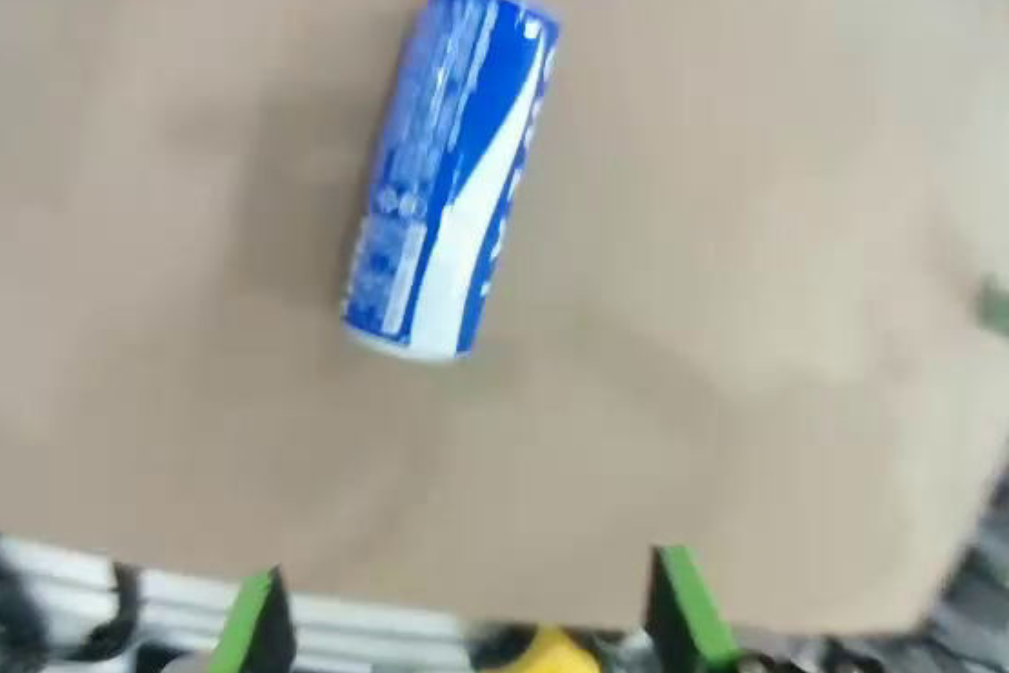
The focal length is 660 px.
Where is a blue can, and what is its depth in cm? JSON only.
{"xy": [477, 55], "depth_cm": 20.0}
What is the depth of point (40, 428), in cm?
24.4
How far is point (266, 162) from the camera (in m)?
0.24
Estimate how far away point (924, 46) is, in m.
0.31
